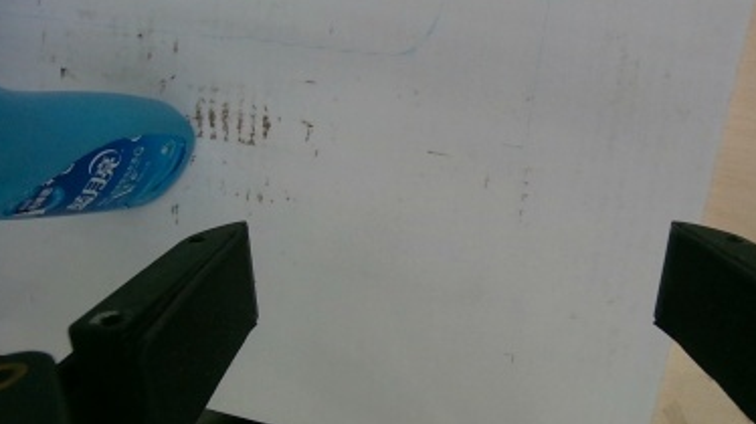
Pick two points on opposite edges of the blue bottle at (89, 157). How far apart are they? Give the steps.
True span ≈ 7.4 cm
Edges: (89, 93), (89, 210)
Span in the image = 210 - 93 = 117 px
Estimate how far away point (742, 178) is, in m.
0.296
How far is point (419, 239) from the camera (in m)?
0.321
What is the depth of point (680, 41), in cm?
27.9
